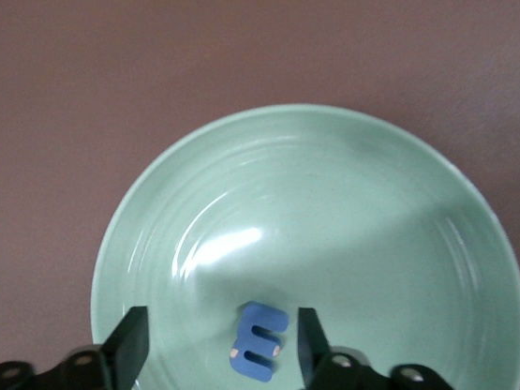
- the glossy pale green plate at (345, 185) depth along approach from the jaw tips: 26 mm
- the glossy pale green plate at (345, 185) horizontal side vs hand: right
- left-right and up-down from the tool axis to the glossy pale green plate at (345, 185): right: 61 mm, then up: 67 mm
